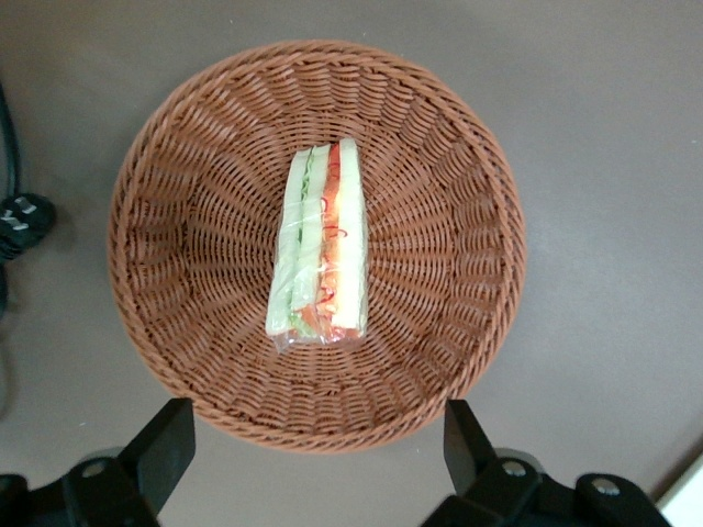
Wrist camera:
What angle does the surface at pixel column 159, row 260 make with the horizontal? About 61 degrees.
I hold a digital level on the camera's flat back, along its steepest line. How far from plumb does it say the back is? About 82 degrees.
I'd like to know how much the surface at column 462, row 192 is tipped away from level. About 64 degrees.
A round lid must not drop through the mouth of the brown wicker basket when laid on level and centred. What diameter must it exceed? About 27 centimetres.
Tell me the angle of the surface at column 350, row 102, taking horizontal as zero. About 61 degrees.
